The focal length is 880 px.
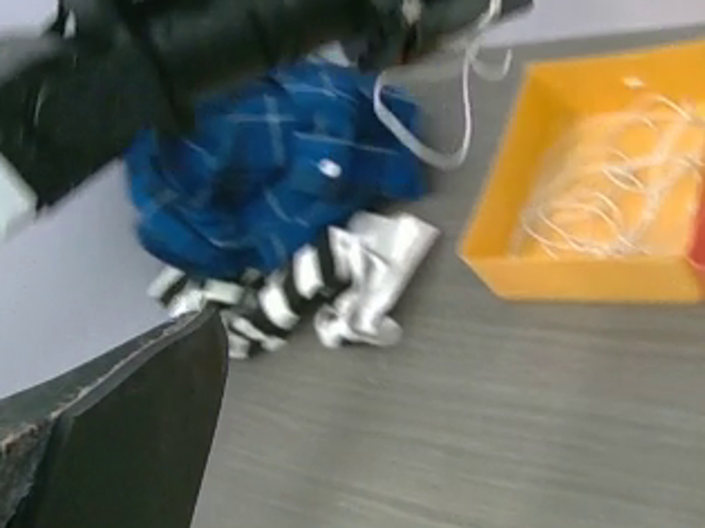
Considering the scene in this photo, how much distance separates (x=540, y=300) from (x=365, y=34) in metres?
0.291

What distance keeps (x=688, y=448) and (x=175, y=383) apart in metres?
0.465

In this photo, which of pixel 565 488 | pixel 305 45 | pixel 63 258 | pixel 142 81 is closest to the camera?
pixel 142 81

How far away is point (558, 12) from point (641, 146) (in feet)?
0.638

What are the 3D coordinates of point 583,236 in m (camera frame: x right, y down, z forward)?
(0.179, -0.022, 0.665)

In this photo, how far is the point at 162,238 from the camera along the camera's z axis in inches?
30.79

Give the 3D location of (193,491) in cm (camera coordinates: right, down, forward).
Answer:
(-2.4, 3.5, 14.2)

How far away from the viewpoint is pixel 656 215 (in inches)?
24.90

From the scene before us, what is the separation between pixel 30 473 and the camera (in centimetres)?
9.4

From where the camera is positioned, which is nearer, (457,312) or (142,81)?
(142,81)

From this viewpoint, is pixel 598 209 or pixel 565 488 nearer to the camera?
pixel 565 488

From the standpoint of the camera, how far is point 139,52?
0.405m

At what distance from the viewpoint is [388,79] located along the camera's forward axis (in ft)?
3.137

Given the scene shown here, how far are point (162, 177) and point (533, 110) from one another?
1.071 ft

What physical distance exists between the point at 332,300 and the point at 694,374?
1.089 ft

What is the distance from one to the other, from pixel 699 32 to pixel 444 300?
0.325 metres

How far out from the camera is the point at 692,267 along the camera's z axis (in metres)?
0.528

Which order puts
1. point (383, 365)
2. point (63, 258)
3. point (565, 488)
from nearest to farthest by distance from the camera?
point (565, 488) < point (383, 365) < point (63, 258)

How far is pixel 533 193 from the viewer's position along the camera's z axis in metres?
0.718

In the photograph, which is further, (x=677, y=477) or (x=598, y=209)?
(x=598, y=209)

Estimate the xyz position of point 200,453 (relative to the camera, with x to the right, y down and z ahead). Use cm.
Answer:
(-2.4, 3.0, 14.5)

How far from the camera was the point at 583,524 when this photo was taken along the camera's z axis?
0.537 m

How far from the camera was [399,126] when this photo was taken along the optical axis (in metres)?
0.805
